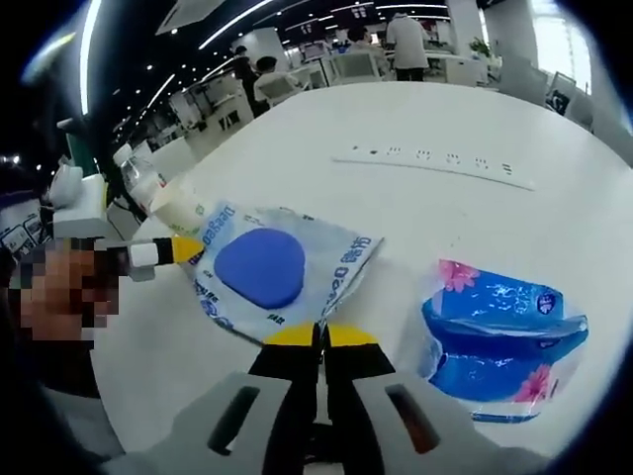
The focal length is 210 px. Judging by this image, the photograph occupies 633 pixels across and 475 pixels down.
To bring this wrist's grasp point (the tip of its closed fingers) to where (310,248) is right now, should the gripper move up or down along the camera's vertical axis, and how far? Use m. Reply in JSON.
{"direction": "up", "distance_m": 0.043}

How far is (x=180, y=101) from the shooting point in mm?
3610

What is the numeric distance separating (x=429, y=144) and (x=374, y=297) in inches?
9.46

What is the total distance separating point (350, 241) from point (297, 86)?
2542 mm

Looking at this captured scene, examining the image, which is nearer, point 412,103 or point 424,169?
point 424,169

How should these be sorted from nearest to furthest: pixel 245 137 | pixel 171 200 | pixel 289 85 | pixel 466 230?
pixel 466 230
pixel 171 200
pixel 245 137
pixel 289 85

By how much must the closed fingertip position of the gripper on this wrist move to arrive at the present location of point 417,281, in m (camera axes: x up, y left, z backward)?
(0.020, -0.063, -0.016)

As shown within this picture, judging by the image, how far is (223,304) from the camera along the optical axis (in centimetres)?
17.2

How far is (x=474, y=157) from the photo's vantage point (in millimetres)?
213

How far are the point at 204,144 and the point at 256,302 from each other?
4.760 metres

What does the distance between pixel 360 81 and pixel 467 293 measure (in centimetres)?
226.2

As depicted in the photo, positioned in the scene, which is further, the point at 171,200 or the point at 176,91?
the point at 176,91

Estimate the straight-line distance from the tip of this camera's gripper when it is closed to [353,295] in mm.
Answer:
31

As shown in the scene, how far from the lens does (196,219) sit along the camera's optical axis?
0.235 meters

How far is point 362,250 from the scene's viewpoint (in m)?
0.162

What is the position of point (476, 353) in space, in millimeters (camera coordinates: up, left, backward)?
(-73, -95, -85)

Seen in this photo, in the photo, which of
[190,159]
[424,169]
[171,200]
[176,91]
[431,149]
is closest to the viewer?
[171,200]

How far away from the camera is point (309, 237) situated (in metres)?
0.186

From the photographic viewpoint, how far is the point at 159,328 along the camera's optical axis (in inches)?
7.07

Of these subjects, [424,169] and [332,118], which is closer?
[424,169]

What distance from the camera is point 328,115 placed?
44.2 cm

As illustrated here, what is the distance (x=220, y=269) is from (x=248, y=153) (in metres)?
0.316

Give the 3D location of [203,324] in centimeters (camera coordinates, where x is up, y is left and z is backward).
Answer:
(-8.9, 11.6, -17.1)

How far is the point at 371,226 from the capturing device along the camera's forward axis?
19.2 centimetres

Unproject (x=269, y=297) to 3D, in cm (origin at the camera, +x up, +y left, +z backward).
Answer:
(-5.0, 4.0, -16.0)

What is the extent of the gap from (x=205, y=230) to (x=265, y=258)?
0.358ft

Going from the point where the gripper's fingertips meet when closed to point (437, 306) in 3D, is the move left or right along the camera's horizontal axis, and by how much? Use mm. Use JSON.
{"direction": "right", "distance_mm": 62}
